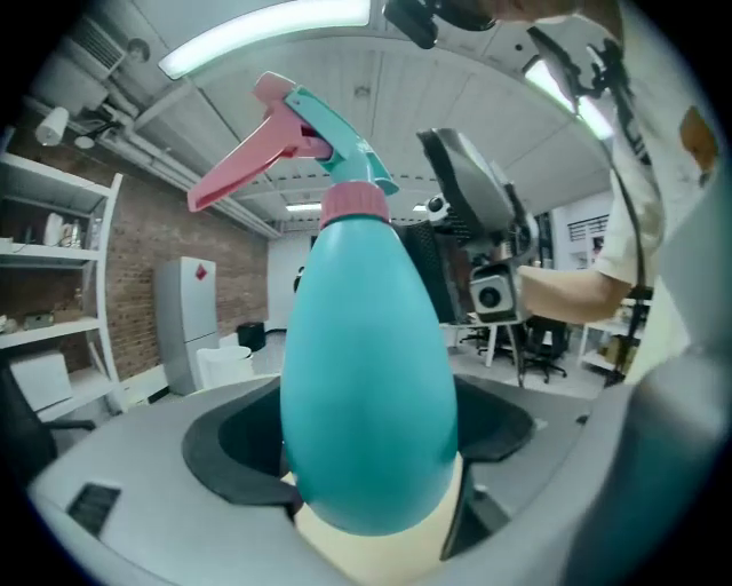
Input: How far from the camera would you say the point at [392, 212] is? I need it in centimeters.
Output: Estimated at 386.3 cm.
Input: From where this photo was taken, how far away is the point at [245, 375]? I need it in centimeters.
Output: About 43.0 cm.
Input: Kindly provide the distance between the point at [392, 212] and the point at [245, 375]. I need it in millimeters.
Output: ~4193 mm
